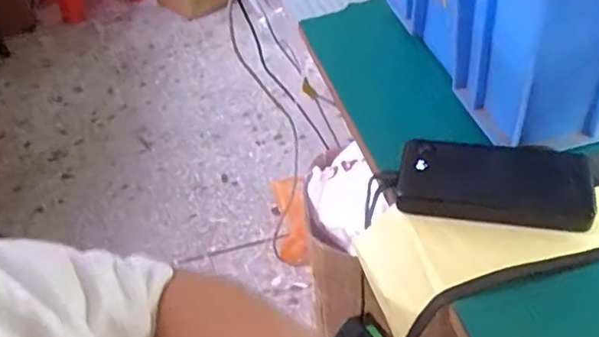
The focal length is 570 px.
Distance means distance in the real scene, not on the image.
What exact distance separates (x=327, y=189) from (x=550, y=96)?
2.238 feet

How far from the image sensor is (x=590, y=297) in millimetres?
387

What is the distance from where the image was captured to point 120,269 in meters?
0.344

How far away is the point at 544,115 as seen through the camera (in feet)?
1.579

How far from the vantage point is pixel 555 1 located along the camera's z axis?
1.317 feet

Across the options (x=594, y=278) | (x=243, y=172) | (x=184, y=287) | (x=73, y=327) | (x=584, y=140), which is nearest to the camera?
(x=73, y=327)

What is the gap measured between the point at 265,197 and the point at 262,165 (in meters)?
0.166

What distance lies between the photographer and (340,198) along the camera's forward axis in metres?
1.104

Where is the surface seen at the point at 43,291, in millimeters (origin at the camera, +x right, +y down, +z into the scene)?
(-119, 58, 280)

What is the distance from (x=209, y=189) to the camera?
1.776 meters

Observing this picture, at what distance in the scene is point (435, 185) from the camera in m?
0.464

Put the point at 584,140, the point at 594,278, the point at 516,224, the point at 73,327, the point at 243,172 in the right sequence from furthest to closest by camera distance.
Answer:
the point at 243,172
the point at 584,140
the point at 516,224
the point at 594,278
the point at 73,327

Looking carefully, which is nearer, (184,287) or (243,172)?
(184,287)

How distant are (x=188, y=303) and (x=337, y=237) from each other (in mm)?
777

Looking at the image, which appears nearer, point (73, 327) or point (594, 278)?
point (73, 327)

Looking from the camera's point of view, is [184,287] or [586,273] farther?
[586,273]

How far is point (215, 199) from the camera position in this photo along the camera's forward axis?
1751 millimetres

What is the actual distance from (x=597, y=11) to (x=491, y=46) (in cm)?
9.9

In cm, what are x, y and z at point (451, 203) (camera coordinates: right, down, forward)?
(12.6, 2.9, 45.9)

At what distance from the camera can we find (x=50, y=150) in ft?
6.893

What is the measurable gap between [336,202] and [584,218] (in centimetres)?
69.2

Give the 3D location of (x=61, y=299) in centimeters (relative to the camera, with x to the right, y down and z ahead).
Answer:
(-11.2, 6.3, 28.3)

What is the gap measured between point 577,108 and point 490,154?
0.089 metres
